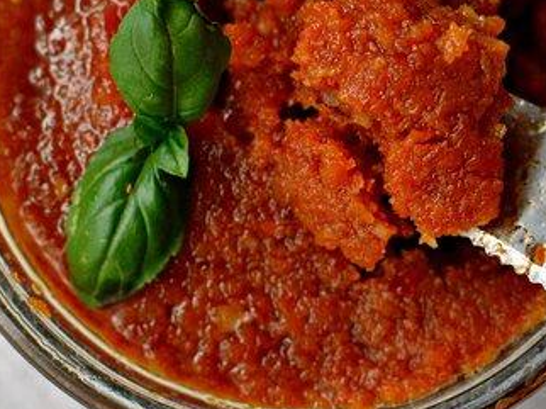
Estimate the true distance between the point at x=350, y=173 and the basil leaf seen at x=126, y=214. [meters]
0.027 meters.
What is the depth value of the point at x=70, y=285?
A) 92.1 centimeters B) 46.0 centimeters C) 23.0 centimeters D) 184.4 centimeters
C)
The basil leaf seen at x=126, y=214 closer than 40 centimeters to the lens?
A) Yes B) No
A)
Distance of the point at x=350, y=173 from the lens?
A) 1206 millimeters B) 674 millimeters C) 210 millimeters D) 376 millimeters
C)
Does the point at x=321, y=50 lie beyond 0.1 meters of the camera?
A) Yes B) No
A)
